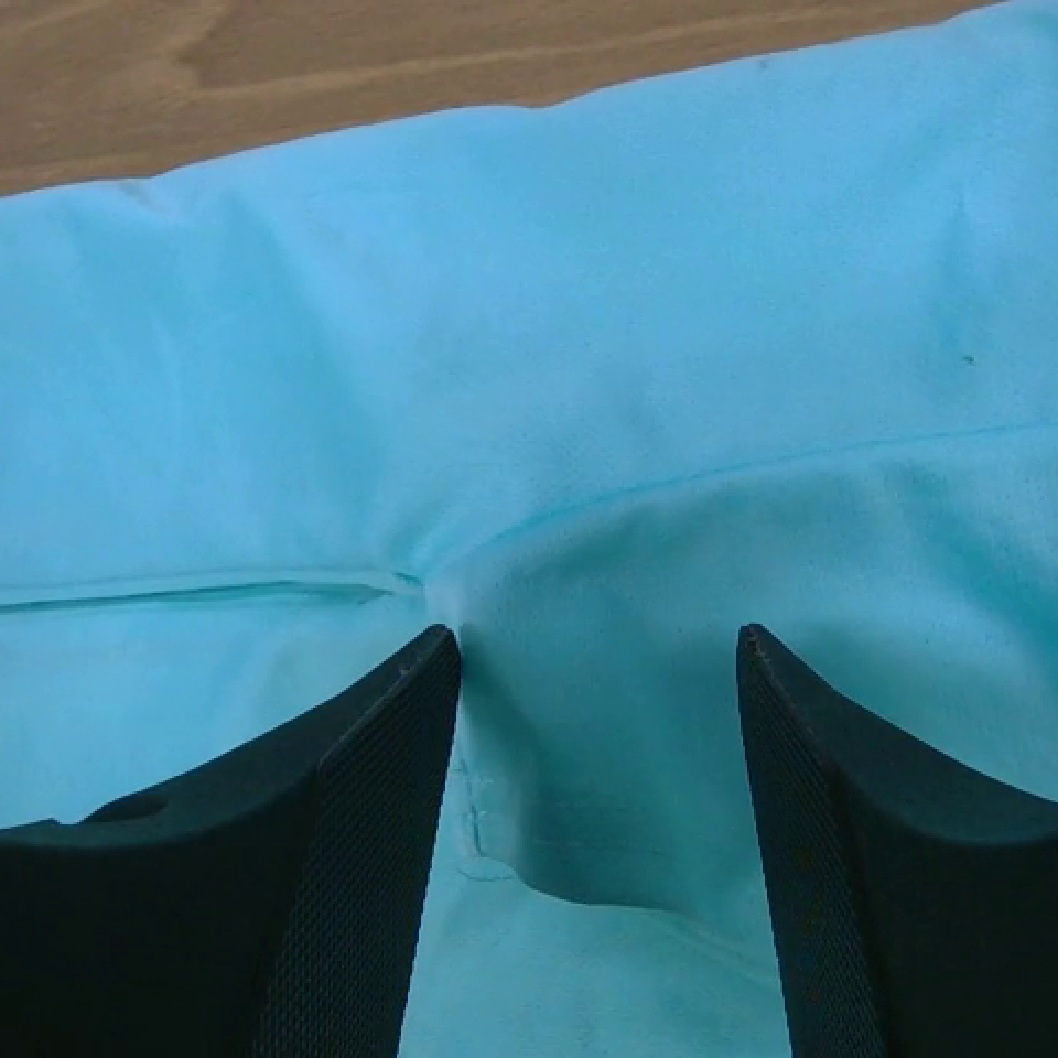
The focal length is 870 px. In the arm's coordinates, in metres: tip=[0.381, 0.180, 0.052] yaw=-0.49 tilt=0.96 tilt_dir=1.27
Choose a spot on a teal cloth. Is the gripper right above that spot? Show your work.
Teal cloth: pixel (902, 351)
Spot straight below the gripper: (619, 641)
Error right in the image: about 0.053 m
Error up in the image: about 0.052 m
Image right, in the arm's axes = (cos(yaw), sin(yaw)) = (cos(-0.49), sin(-0.49)) = (0.882, -0.471)
Image up, in the arm's axes = (-sin(yaw), cos(yaw)) = (0.471, 0.882)
Move = error right * image right + error up * image up = 0.053 * (0.882, -0.471) + 0.052 * (0.471, 0.882) = (0.071, 0.021) m
Goal = tip + move = (0.381, 0.180) + (0.071, 0.021) = (0.452, 0.201) m
Length of the move = sqrt(0.071^2 + 0.021^2) = 0.074 m
Lined up (within 0.02 m)? 0.074 >= 0.02, so no
